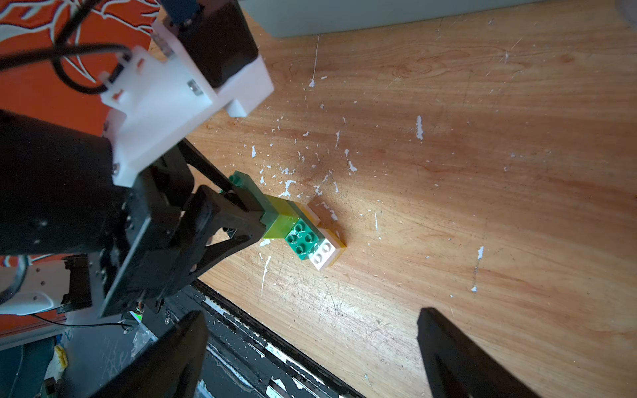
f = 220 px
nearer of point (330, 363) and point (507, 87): point (507, 87)
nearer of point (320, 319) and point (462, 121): point (462, 121)
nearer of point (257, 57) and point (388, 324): point (257, 57)
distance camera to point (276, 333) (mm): 310
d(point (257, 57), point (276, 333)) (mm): 312
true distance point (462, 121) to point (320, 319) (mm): 274
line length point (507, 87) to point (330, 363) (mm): 347
